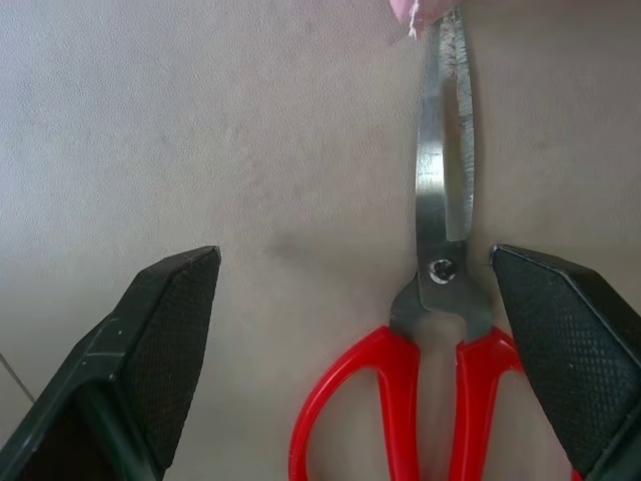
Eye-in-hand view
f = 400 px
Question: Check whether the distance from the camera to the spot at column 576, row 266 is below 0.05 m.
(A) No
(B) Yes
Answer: A

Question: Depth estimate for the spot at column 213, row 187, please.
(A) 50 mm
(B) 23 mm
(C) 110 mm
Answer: C

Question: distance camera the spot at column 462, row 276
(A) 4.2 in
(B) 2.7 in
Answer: A

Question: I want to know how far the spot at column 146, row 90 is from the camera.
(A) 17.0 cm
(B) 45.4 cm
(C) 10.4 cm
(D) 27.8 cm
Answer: C

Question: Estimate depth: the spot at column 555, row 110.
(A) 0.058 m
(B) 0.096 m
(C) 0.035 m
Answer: B

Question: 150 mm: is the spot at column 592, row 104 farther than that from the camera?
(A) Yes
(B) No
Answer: B

